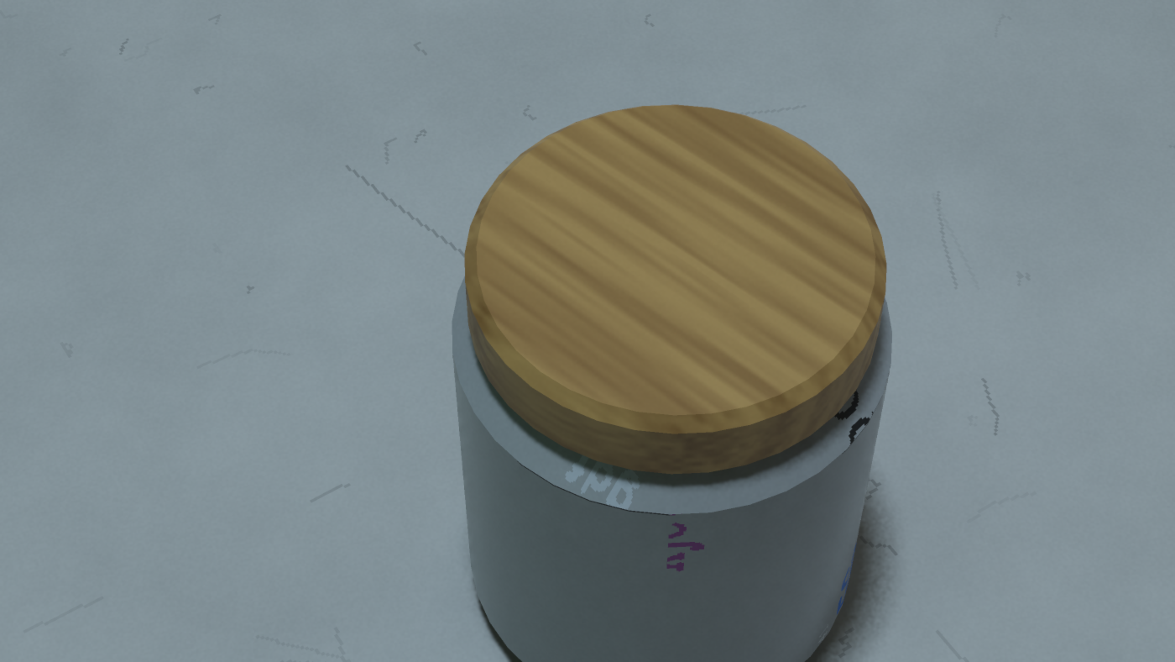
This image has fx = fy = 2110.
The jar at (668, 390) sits 32 centimetres from the camera.
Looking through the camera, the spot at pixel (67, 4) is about 50 centimetres away.
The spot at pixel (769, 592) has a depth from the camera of 36 centimetres.
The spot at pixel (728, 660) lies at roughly 37 centimetres from the camera.
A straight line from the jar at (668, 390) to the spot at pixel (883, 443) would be 12 centimetres long.
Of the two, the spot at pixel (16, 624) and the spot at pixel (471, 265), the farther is the spot at pixel (16, 624).
